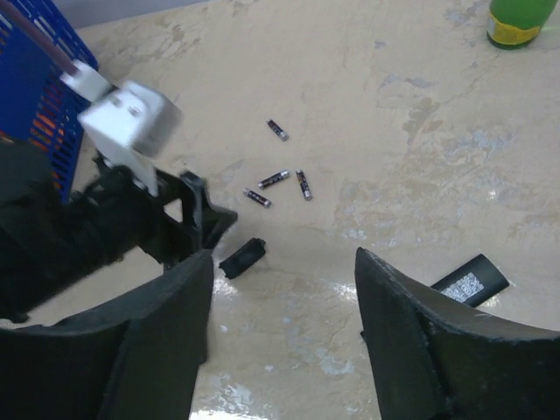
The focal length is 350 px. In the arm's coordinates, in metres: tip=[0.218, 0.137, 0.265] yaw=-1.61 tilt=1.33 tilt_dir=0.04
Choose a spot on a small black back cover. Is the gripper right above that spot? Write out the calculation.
Small black back cover: pixel (477, 280)
Going straight down, the gripper lands at: (350, 328)
Error right in the picture ≈ 0.130 m
Error up in the picture ≈ 0.040 m
Picture right, in the arm's axes = (cos(yaw), sin(yaw)) = (cos(-1.61), sin(-1.61)) = (-0.039, -0.999)
Picture up, in the arm's axes = (-sin(yaw), cos(yaw)) = (0.999, -0.039)
Move = error right * picture right + error up * picture up = 0.130 * (-0.039, -0.999) + 0.040 * (0.999, -0.039) = (0.035, -0.131) m
Goal = tip + move = (0.218, 0.137) + (0.035, -0.131) = (0.253, 0.006) m
Length of the move = sqrt(0.035^2 + (-0.131)^2) = 0.136 m
Lined up (within 0.02 m)? 0.136 >= 0.02, so no
